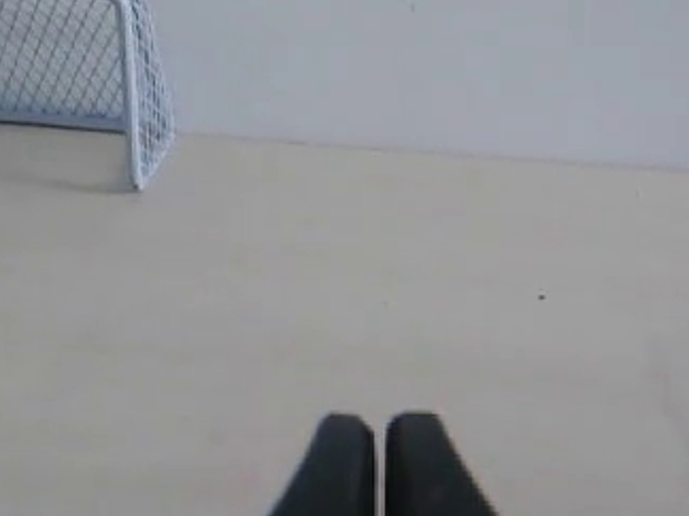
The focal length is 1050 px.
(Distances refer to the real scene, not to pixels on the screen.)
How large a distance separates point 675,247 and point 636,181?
0.083 m

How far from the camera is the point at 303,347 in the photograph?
0.493 meters

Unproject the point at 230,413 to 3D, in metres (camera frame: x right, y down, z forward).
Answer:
(-0.048, 0.066, 0.451)

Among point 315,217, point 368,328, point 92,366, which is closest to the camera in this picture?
point 92,366

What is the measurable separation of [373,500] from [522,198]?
549mm

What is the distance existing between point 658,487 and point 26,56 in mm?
464

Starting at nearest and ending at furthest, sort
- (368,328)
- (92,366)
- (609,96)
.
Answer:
(92,366) → (368,328) → (609,96)

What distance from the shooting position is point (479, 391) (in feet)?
1.537

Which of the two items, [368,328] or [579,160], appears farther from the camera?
[579,160]

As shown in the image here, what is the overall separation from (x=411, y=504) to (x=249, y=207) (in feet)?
1.713

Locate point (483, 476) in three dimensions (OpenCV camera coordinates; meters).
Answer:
(0.056, 0.087, 0.421)

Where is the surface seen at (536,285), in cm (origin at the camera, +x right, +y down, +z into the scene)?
(10.1, 1.5, 54.7)

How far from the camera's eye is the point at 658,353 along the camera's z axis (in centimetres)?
49.8

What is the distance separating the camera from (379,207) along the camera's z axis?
0.615m

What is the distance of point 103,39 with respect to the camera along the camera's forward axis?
65.5 centimetres

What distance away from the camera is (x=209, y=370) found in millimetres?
476

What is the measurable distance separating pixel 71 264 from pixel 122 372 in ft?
0.331

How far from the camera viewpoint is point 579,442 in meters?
0.441

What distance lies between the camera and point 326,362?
0.484 m

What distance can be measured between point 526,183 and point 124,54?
9.99 inches

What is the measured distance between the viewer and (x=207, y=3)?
0.643 m

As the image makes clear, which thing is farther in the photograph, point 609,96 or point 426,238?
point 609,96

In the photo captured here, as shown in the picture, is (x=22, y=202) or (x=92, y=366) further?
(x=22, y=202)
